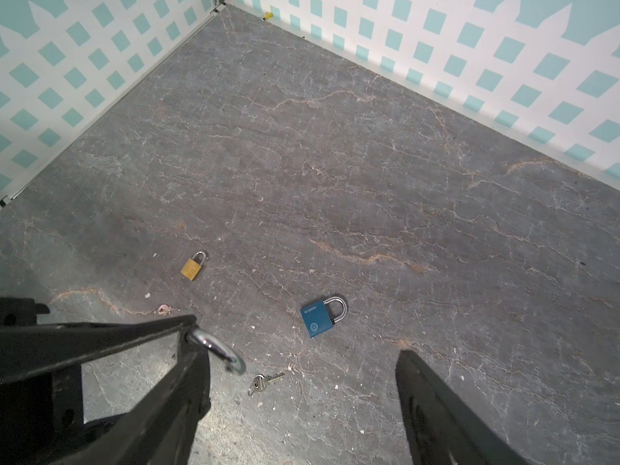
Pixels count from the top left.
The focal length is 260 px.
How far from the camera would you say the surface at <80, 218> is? 0.442 m
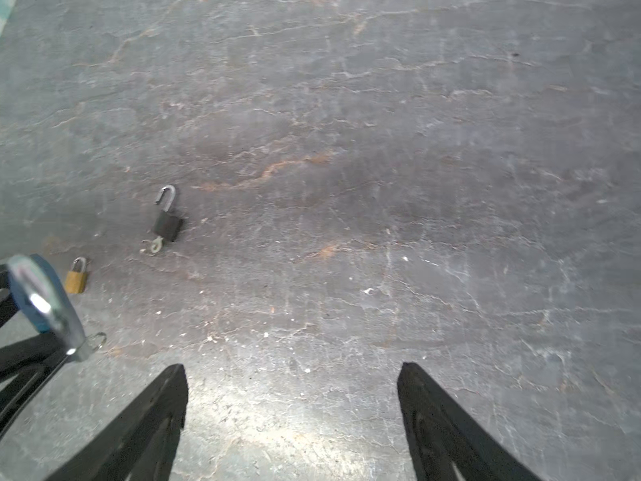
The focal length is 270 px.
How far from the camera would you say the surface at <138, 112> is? 0.352 m
